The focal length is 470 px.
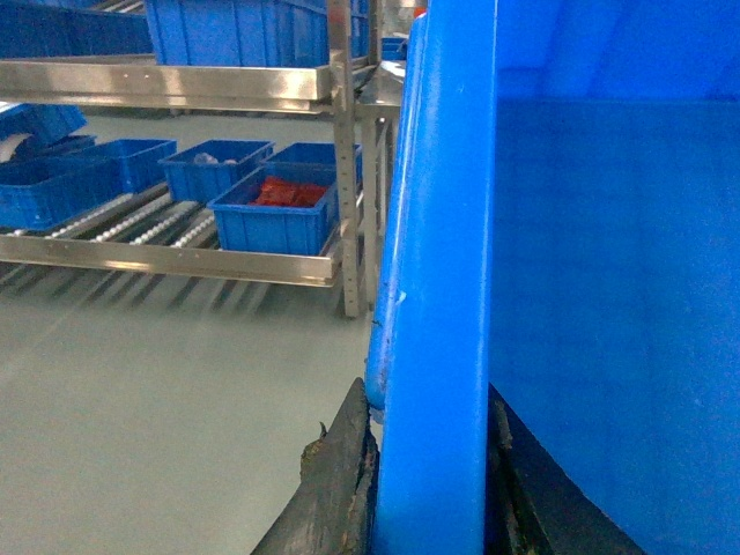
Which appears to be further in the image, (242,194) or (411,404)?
(242,194)

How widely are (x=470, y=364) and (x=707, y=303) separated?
0.724 ft

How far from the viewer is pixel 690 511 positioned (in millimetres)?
198

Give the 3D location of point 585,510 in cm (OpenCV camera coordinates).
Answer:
(2.9, 3.2, 6.7)

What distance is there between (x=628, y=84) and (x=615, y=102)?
0.035ft

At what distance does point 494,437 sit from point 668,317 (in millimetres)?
198

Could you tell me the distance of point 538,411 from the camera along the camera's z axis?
0.733 feet

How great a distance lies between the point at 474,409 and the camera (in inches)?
2.78

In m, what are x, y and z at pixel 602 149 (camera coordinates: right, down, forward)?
(0.126, -0.078, 0.266)

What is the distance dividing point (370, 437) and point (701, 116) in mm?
295

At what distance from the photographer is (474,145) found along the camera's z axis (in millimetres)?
84

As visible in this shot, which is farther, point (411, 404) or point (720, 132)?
point (720, 132)

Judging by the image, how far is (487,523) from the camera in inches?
3.09

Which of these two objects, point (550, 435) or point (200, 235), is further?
point (200, 235)

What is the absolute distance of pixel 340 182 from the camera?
1.392 meters

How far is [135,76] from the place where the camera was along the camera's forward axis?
1178mm

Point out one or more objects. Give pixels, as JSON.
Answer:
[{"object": "shelf", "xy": [174, 220]}]

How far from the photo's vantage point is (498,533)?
0.242 ft
